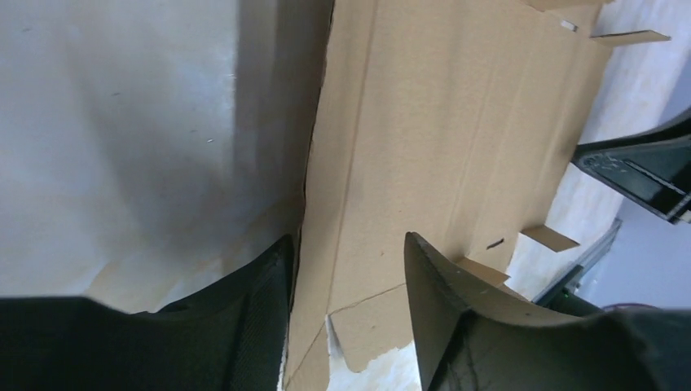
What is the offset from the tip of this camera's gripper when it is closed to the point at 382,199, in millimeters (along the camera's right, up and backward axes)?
(16, 17, -35)

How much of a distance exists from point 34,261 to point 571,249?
1.994 ft

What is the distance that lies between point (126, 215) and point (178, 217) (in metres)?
0.01

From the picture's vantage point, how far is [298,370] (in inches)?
7.45

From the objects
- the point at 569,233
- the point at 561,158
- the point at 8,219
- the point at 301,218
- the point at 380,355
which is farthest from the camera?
the point at 569,233

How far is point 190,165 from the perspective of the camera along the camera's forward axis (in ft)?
0.38

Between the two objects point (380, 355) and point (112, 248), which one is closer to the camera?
point (112, 248)

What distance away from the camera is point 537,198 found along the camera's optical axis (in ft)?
1.11

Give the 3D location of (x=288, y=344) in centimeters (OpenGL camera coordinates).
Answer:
(-3.1, -7.5, -17.6)

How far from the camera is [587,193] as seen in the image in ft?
1.52

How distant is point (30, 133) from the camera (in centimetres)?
8.6

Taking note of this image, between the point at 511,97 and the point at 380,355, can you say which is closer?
the point at 511,97

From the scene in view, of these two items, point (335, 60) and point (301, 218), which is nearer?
point (335, 60)

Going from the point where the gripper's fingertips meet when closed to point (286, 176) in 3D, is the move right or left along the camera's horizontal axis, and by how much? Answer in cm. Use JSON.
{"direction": "left", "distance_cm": 2.6}

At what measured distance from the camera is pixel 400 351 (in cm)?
27.1

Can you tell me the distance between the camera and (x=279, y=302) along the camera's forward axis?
0.10 m

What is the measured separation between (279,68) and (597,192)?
533mm

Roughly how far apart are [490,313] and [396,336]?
0.597 feet

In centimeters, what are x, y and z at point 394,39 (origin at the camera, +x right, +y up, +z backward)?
(1.8, 6.6, -14.7)

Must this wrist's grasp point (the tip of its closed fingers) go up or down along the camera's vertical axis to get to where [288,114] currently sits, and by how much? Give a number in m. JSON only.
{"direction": "up", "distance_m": 0.050}

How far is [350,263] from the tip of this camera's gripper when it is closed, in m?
0.04

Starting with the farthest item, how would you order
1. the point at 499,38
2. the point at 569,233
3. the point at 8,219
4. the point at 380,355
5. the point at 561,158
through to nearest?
the point at 569,233, the point at 561,158, the point at 380,355, the point at 499,38, the point at 8,219

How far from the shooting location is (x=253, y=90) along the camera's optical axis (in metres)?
0.12

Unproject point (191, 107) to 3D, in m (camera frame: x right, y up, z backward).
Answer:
(-0.050, 0.027, -0.108)

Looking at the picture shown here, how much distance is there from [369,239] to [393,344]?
95mm

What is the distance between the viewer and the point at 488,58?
196mm

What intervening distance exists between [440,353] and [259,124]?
93 mm
